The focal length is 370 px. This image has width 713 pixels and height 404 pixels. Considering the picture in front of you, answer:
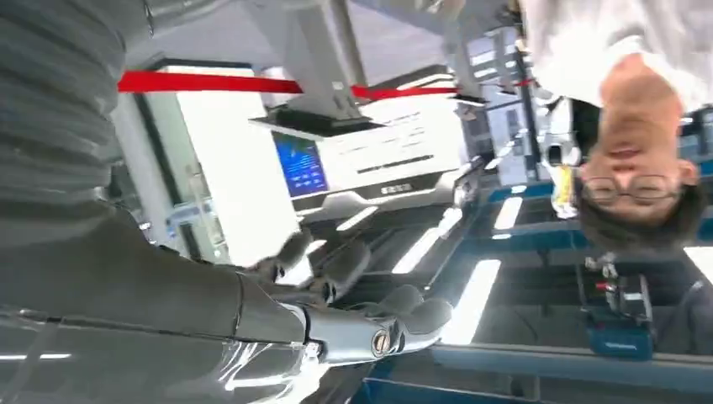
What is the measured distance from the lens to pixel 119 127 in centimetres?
338.0
